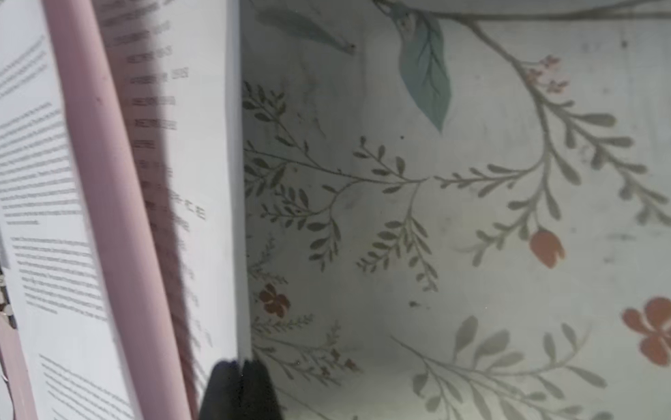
### I want to know how far the point at (489,325) is from the camera. Answer in mm.
169

### Looking at this photo, what's the depth of the point at (544,50) in mm?
136

### How far from the camera would you say the point at (341,151) is in mm?
173

